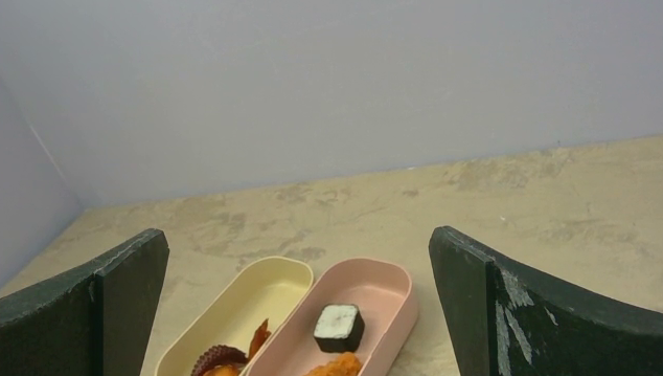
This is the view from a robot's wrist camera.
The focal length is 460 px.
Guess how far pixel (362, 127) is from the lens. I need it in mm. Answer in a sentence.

By my estimate, pixel (362, 127) is 686 mm from the camera.

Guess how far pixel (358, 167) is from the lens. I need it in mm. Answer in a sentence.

By my estimate, pixel (358, 167) is 725 mm from the camera.

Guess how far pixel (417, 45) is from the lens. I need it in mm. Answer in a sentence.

By my estimate, pixel (417, 45) is 601 mm from the camera.

